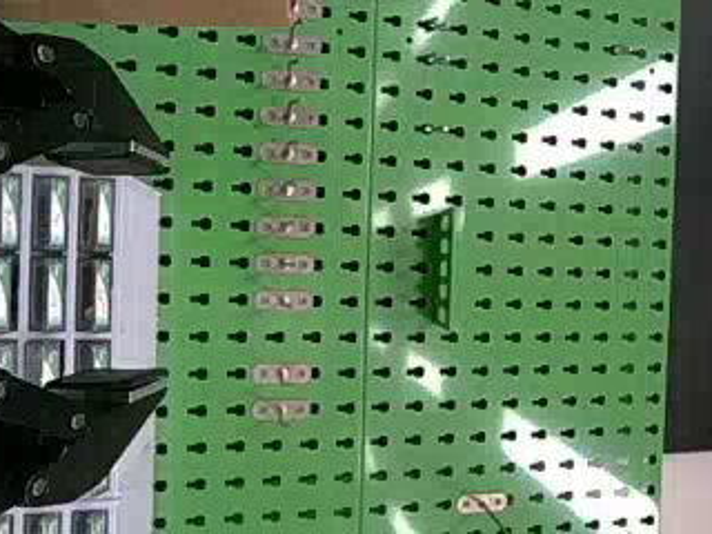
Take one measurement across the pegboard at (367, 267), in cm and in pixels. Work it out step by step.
Physical span ~ 84.0 cm
Endpoints: (163, 267), (668, 267)
Span in pixels = 668 - 163 = 505 px
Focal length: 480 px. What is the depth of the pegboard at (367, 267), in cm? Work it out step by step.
Distance from the camera = focal length * physical span / span in pixels = 480 * 84.0 / 505 = 79.8 cm
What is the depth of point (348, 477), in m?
0.766
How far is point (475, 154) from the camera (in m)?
0.780
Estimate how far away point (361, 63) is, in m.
0.746
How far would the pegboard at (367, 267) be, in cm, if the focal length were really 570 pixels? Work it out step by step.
Distance from the camera = focal length * physical span / span in pixels = 570 * 84.0 / 505 = 94.8 cm
